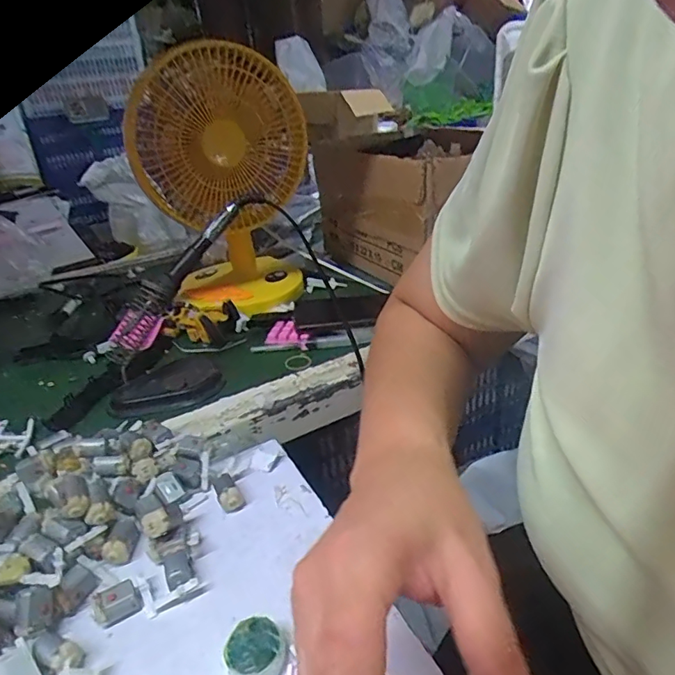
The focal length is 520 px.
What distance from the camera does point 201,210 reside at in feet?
2.160

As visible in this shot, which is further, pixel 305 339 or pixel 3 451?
pixel 305 339

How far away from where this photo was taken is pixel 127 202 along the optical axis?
7.521 ft

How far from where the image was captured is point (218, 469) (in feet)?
1.449

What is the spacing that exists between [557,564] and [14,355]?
0.660 meters

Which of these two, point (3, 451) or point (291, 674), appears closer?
point (291, 674)

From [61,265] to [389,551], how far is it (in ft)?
3.114

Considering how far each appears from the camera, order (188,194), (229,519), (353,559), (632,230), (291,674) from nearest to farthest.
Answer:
1. (353,559)
2. (632,230)
3. (291,674)
4. (229,519)
5. (188,194)

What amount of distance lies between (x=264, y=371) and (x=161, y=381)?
0.352 ft

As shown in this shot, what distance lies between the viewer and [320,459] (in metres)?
0.988

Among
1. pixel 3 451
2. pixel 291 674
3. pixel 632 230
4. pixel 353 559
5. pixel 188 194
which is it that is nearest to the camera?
pixel 353 559

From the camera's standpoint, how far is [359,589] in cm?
16.3

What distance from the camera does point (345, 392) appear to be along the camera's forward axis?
53.3 centimetres

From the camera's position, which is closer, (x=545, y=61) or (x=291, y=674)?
(x=545, y=61)

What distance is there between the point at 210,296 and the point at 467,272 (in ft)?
1.589

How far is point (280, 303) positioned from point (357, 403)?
9.13 inches

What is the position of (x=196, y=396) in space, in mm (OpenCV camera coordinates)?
(-144, 60, 533)

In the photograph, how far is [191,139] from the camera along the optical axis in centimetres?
63.3

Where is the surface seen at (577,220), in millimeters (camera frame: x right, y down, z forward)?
(104, -51, 226)

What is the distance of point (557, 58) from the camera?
226 millimetres

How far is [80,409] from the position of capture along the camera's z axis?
534mm

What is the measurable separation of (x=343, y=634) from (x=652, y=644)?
0.464ft

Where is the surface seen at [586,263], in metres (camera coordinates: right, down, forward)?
(0.108, -0.032, 0.225)
